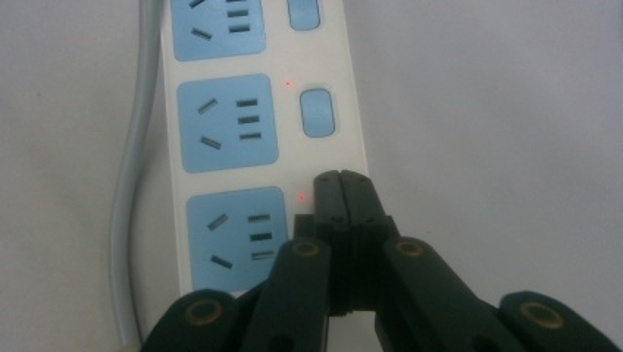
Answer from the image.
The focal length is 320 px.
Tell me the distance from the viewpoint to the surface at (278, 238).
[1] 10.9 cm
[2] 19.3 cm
1
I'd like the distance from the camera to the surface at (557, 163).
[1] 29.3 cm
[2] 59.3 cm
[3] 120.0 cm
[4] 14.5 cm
4
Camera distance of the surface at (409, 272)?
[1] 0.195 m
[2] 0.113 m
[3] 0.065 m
3
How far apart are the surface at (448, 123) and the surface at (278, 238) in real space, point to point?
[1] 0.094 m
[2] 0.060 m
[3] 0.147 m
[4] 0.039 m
1
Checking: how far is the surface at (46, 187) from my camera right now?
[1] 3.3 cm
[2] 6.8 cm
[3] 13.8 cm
3
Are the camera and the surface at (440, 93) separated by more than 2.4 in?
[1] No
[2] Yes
2
